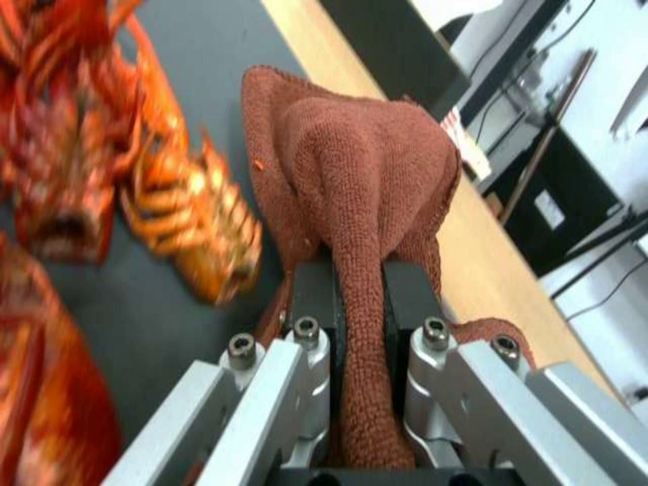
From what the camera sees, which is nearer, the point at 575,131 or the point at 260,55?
the point at 260,55

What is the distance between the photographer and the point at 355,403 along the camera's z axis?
0.09 m

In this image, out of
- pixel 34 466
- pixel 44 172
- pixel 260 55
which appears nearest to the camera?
pixel 34 466

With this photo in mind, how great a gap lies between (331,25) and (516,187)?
6.515 feet

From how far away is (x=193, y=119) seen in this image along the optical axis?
0.585ft

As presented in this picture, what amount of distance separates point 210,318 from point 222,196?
36 mm

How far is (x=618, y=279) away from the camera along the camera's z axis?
1.90 m

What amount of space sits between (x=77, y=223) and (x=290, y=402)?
7.2 cm

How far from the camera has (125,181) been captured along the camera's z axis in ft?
0.36

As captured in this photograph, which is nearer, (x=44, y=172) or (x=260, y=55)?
(x=44, y=172)

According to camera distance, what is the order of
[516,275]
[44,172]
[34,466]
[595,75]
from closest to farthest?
[34,466] → [44,172] → [516,275] → [595,75]

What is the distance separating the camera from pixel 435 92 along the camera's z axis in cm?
38.9

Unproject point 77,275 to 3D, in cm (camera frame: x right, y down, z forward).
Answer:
(-8.1, 0.7, 10.7)

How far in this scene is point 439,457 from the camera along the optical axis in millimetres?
86

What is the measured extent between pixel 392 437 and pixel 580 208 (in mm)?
2364

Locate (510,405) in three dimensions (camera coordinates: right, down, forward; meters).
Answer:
(0.035, 0.023, 0.062)

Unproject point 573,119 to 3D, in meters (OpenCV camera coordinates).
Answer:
(1.457, -0.553, 1.915)

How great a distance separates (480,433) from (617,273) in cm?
247.9

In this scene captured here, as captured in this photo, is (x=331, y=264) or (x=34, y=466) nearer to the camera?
(x=34, y=466)

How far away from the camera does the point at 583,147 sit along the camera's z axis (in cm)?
192.3

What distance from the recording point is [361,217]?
0.11 m

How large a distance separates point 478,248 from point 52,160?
365 millimetres

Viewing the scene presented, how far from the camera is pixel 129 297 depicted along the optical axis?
113 millimetres
